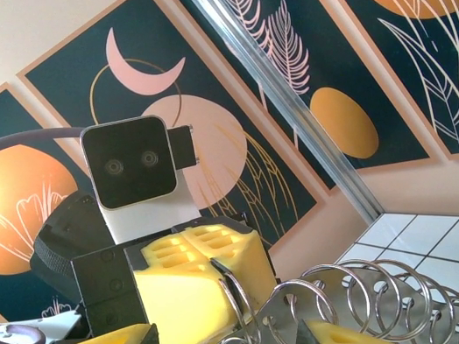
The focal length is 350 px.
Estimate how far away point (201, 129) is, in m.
0.761
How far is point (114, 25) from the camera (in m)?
0.710
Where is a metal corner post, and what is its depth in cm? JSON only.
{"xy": [215, 11], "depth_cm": 73.7}
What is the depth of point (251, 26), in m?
0.720
